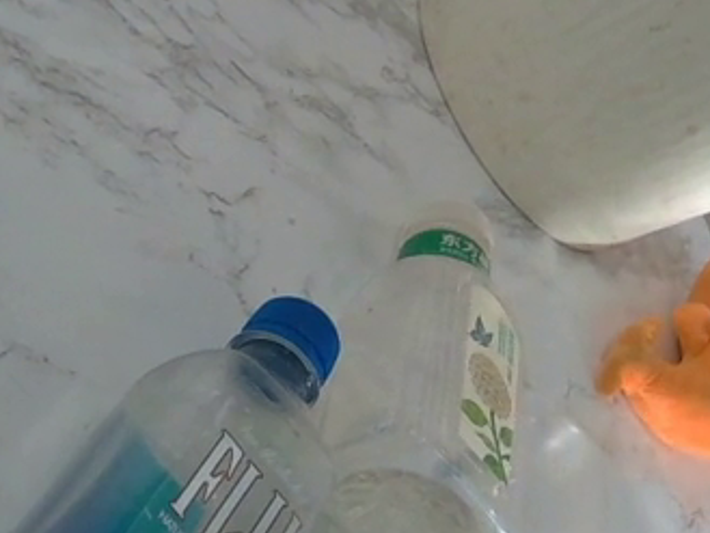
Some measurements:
Operator: I need to know which is nearer the camera, pixel <367, 497> or pixel <605, 374>.
Robot: pixel <367, 497>
Operator: I need to know which is nearer the camera, pixel <249, 236> or pixel <465, 67>.
Robot: pixel <249, 236>
Operator: I need to know which is nearer the camera, pixel <96, 383> or pixel <193, 266>.
Robot: pixel <96, 383>
Operator: How far does pixel <171, 406> lie from the point of view of this shot? A rough figure will do.
Robot: 21 cm
Operator: Can you estimate how far pixel <465, 67> is from pixel <171, 406>? A rough figure will do.
Robot: 32 cm
Operator: How far apart, point to point, are pixel <249, 236> and pixel <96, 383>? A rough figure will do.
Robot: 9 cm
